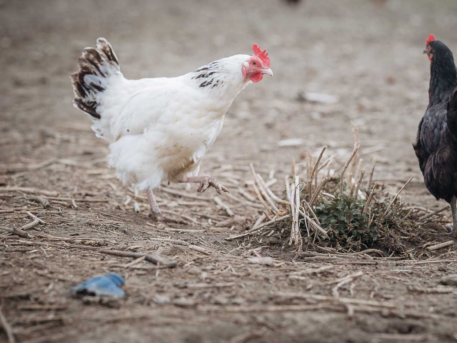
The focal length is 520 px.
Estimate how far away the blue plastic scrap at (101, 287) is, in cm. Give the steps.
Opposite edges: (72, 288), (124, 293)
True span ≈ 23.9 cm
Apparent span = √((124 − 72)² + (293 − 288)²) = 52 px
Distance = focal length × true span / apparent span = 520 × 23.9 / 52 = 239.0 cm
